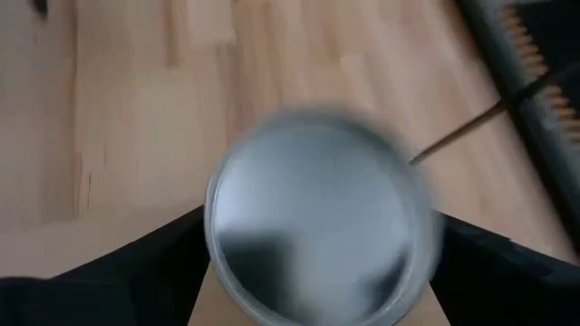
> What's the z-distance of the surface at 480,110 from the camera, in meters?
around 0.290 meters
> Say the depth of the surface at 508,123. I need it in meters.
around 0.290 meters
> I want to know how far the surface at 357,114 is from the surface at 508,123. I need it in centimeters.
around 16.0 centimeters
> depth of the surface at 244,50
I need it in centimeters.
around 27.1 centimeters
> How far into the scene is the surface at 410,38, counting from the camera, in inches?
around 12.1 inches
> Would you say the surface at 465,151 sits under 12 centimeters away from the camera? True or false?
false
